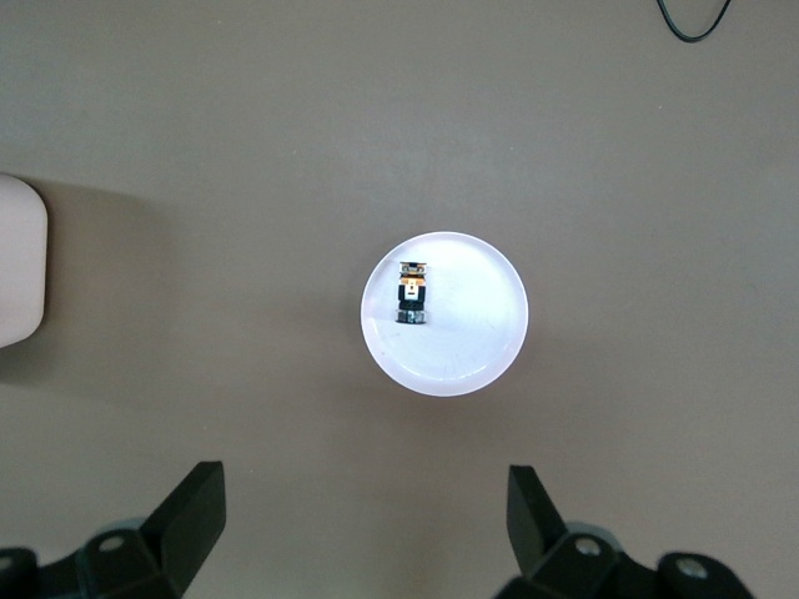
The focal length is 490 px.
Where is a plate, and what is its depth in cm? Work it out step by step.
Location: (470, 337)
Edge pixels: (361, 314), (527, 314)
Size in the image = 527 - 361 = 166 px
True size ~ 18.6 cm
Distance = focal length * true size / size in the image = 490 * 18.6 / 166 = 54.9 cm
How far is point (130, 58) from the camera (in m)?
0.54
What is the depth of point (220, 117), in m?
0.54
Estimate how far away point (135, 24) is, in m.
0.54
